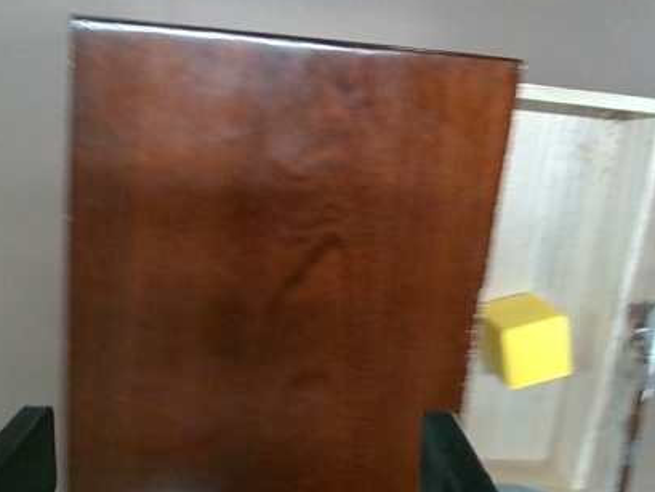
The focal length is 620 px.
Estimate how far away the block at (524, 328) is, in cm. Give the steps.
Physical size ~ 6.9 cm
Opposite edges: (519, 293), (532, 385)
Size in the image = sqrt((532 - 519)**2 + (385 - 293)**2) = 93 px
Depth = focal length * physical size / size in the image = 620 * 6.9 / 93 = 46.0 cm
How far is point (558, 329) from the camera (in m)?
0.444
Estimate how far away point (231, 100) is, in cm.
34.9
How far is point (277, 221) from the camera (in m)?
0.365
